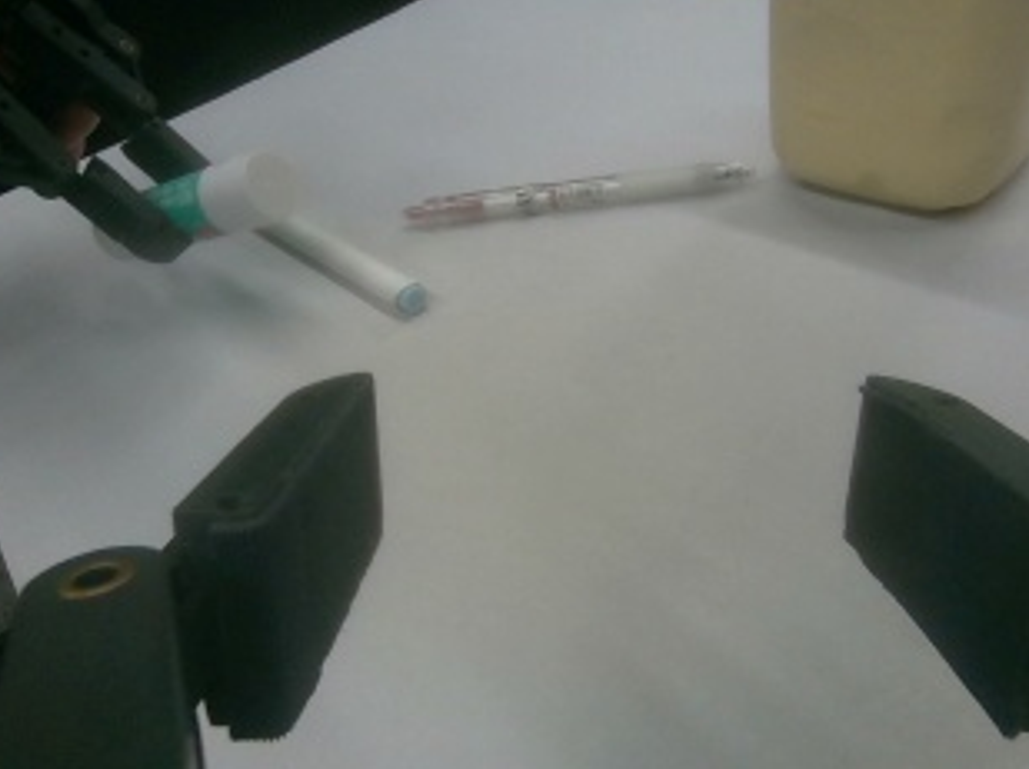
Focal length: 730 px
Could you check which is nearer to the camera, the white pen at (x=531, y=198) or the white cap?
The white cap.

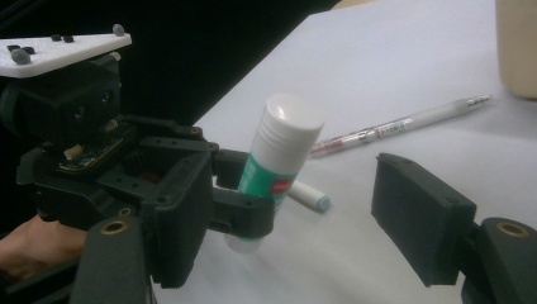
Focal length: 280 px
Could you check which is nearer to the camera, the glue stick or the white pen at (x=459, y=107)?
The glue stick.

